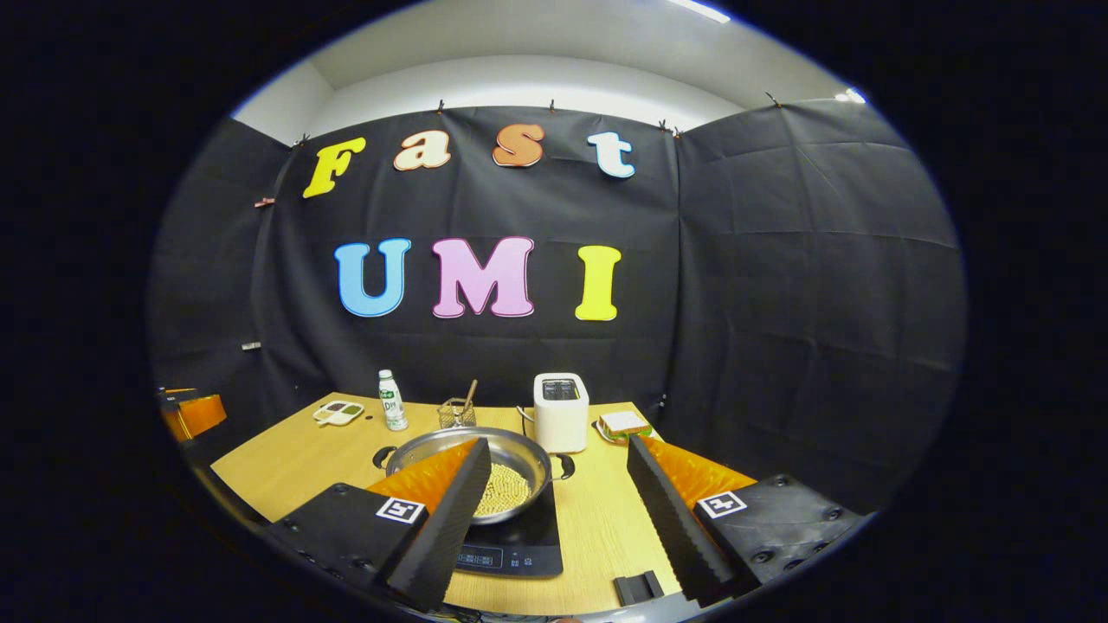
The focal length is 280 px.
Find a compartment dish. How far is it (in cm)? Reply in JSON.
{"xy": [338, 413], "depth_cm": 65.7}
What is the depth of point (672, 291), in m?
1.102
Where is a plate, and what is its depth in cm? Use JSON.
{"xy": [604, 432], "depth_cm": 68.9}
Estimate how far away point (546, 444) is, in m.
0.599
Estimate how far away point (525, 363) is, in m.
1.034
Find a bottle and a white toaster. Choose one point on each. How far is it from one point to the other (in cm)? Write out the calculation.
Bottle: pixel (391, 401), depth ≈ 65.3 cm
White toaster: pixel (562, 410), depth ≈ 59.0 cm
Gap in the image plane ≈ 47.8 cm
Depth gap = 65.3 - 59.0 = 6.3 cm
Total distance = sqrt(gap in the image plane^2 + depth gap^2) = sqrt(47.8^2 + 6.3^2) = 48.2 cm
